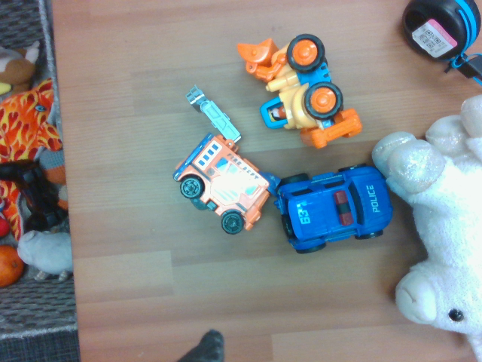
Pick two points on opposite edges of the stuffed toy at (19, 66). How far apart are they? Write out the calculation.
Physical size ≈ 7.2 cm
Endpoints: (19, 49), (19, 92)
Apparent size = 92 - 49 = 43 px
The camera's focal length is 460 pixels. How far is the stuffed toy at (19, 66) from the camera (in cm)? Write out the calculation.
Depth = focal length · physical size / apparent size = 460 · 7.2 / 43 = 77.0 cm
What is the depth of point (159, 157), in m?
0.43
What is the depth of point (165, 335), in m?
0.42
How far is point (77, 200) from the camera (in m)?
0.43
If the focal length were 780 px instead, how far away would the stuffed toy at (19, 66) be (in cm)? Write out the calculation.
Depth = focal length · physical size / apparent size = 780 · 7.2 / 43 = 130.6 cm
